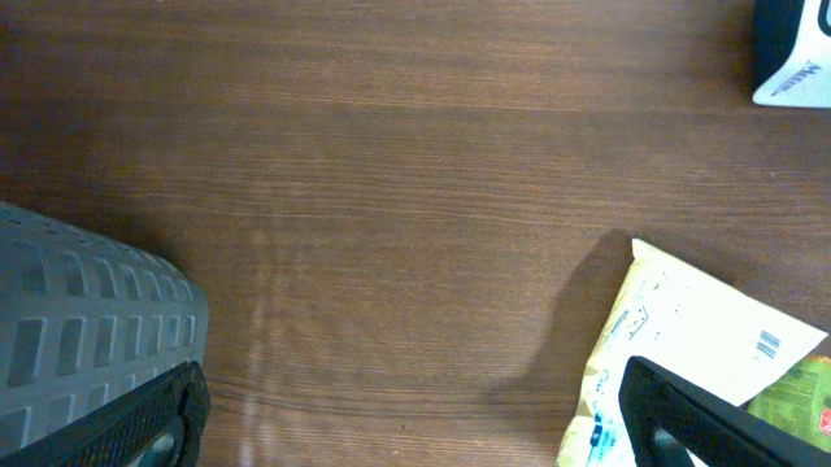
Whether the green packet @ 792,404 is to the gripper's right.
yes
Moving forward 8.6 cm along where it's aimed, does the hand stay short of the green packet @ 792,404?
yes
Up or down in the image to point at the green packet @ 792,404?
down
